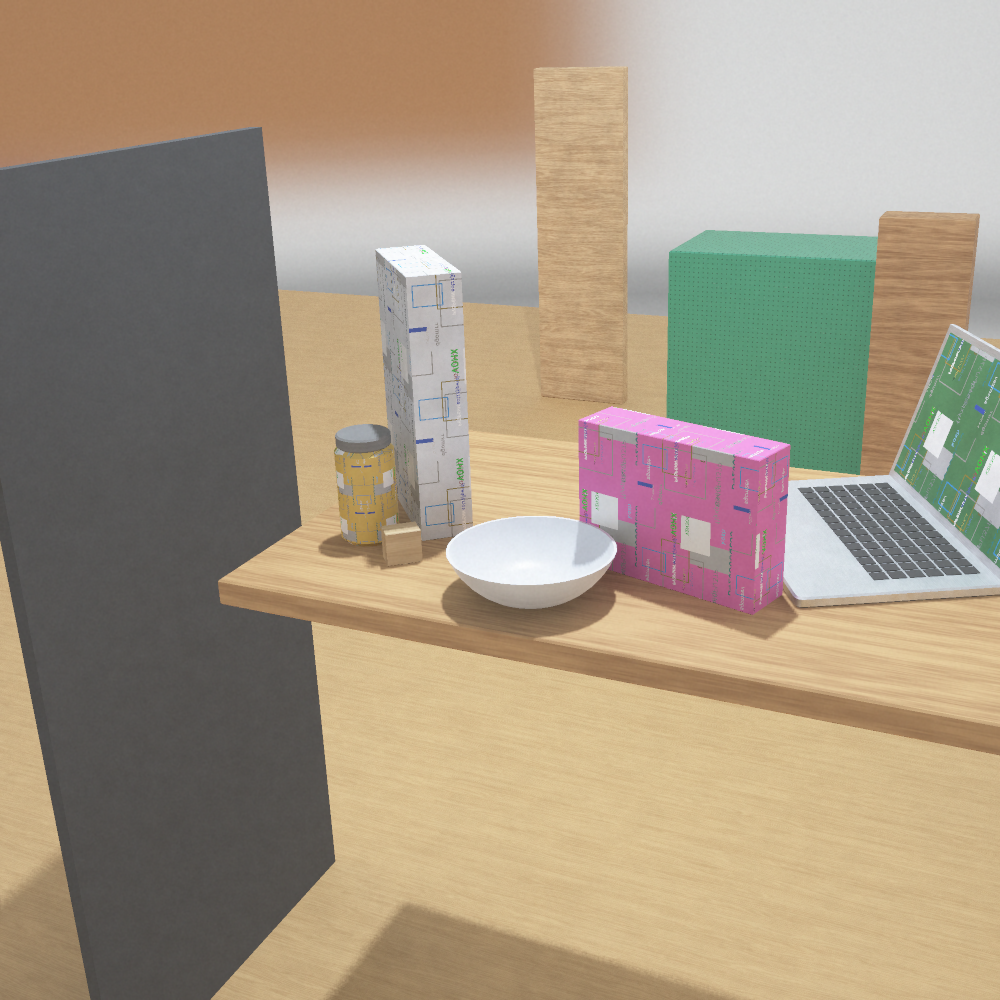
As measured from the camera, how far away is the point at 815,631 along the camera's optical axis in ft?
3.938

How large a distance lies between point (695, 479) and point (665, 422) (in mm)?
87

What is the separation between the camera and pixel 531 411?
4729 mm

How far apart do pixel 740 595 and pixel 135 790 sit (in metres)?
0.936

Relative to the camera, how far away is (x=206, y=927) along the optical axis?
191.9 cm

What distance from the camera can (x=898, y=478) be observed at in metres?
1.524

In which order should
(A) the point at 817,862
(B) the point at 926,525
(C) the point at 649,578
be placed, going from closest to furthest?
(C) the point at 649,578
(B) the point at 926,525
(A) the point at 817,862

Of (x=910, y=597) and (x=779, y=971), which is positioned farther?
(x=779, y=971)

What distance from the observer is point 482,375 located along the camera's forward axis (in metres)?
5.215

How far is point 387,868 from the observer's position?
7.340ft

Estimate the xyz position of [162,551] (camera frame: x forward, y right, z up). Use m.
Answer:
(1.712, -0.461, -0.070)

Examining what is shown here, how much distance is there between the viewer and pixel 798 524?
1414mm

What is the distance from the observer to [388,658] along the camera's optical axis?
2.963 meters

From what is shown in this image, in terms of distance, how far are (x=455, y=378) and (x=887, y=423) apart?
2.575m

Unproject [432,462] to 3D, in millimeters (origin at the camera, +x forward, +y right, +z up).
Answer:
(1406, -76, 42)

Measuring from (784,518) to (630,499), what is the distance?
0.158m

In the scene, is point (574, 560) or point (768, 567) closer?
point (768, 567)
